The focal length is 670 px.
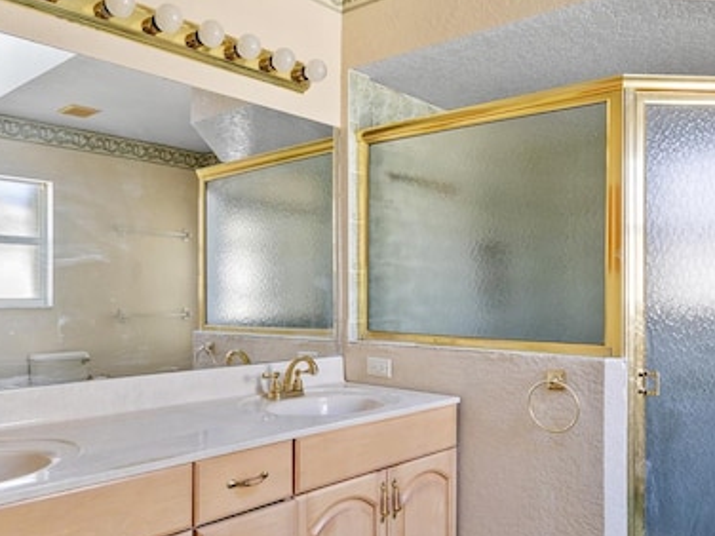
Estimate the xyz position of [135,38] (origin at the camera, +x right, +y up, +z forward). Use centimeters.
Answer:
(-67, 69, 204)

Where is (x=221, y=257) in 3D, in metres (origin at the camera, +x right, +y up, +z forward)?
(-0.47, 0.04, 2.33)

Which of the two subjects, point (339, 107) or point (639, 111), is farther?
point (339, 107)

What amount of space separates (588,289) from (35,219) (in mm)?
1657

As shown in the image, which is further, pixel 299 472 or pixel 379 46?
pixel 379 46

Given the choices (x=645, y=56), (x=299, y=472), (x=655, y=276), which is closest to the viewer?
(x=299, y=472)

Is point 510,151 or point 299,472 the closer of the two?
point 299,472

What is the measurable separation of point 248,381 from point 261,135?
0.89 m

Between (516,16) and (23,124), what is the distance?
154cm

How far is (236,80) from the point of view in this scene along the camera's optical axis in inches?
92.0

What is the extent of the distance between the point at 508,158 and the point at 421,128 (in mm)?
387

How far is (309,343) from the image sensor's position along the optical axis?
2.61 meters

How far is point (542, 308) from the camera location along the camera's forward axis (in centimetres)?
225

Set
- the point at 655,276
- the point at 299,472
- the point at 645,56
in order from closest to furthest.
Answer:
the point at 299,472 → the point at 655,276 → the point at 645,56

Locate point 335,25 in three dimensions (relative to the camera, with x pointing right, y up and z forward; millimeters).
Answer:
(-90, 964, 2709)

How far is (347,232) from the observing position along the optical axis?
266 centimetres

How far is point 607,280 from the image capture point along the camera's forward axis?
6.86 feet

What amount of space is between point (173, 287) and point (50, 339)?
426 millimetres

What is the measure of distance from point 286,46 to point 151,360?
125 centimetres

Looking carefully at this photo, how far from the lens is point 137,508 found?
139 cm

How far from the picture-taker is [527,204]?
2310 millimetres

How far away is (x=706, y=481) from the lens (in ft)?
6.89

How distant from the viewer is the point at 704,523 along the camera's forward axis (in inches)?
82.8
